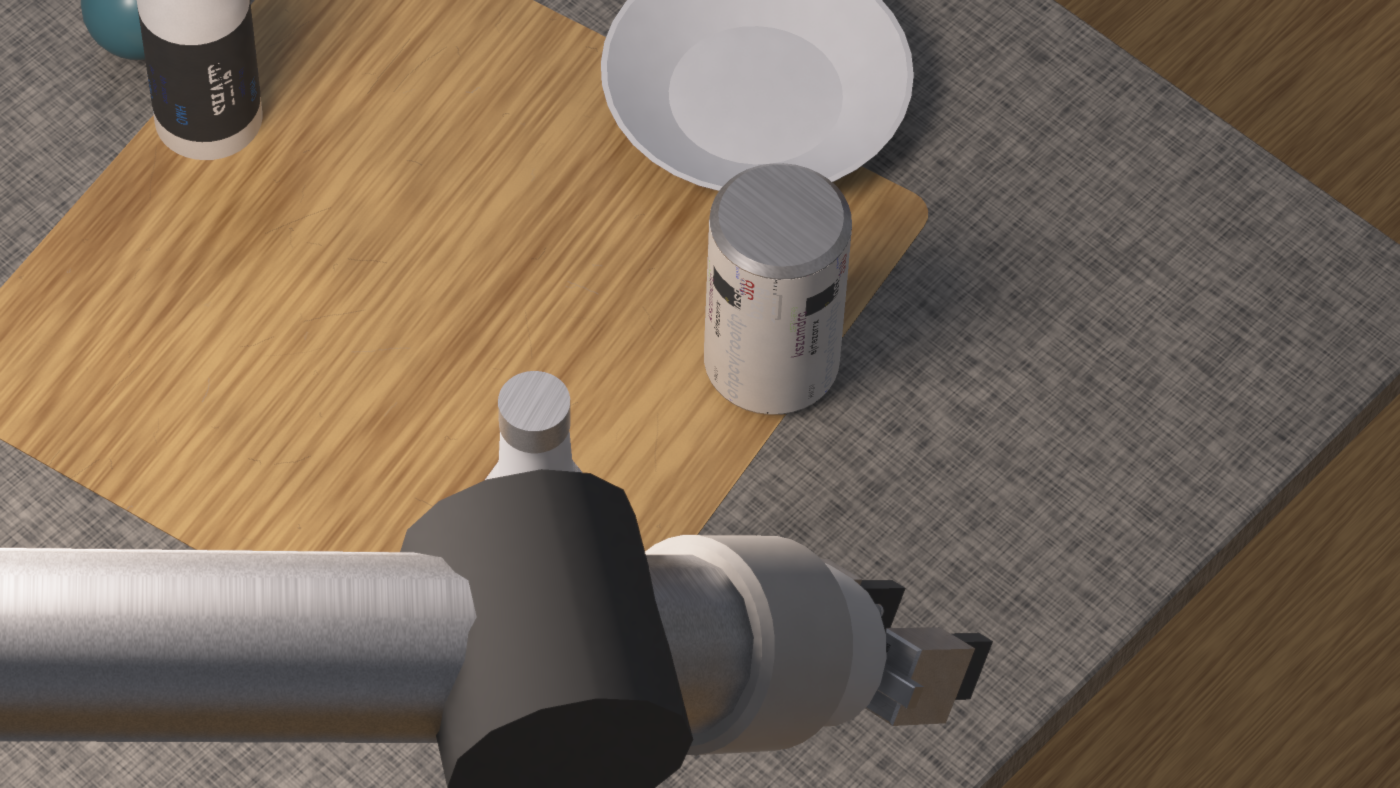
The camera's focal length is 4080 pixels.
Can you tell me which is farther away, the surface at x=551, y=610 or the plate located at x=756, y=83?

plate located at x=756, y=83

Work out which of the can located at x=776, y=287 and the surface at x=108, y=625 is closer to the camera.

surface at x=108, y=625

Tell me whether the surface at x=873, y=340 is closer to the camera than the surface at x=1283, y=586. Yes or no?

Yes.

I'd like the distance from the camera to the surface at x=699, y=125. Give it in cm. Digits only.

206

